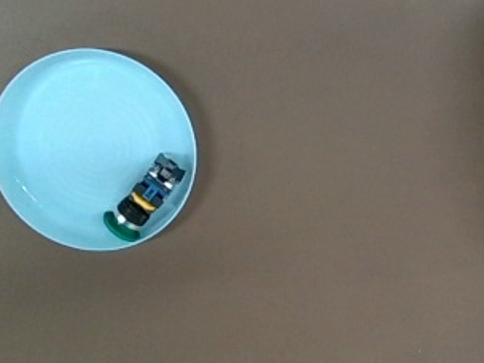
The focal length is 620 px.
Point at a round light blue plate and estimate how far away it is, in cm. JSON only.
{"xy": [80, 124], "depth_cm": 56.4}
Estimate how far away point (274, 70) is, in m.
0.558
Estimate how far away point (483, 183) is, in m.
0.583
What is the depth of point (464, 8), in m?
0.550
